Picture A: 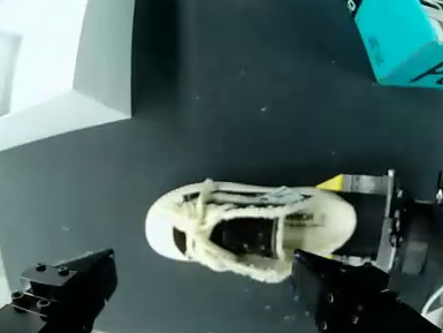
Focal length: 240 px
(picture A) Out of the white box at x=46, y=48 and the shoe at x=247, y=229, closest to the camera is the shoe.
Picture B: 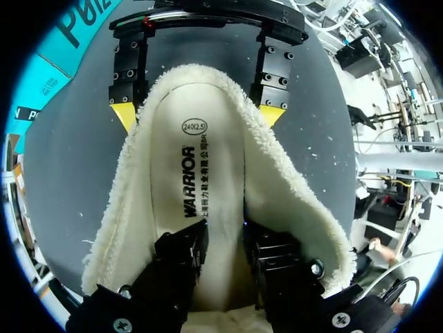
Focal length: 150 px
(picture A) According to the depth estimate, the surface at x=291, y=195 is 271 mm from the camera.
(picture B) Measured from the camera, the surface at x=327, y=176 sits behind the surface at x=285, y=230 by 68 mm.
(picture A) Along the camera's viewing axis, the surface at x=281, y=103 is 325 mm out.
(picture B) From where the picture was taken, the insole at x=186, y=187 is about 102 mm away.
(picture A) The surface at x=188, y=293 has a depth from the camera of 326 mm.
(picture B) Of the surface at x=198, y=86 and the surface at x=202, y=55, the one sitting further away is the surface at x=202, y=55.
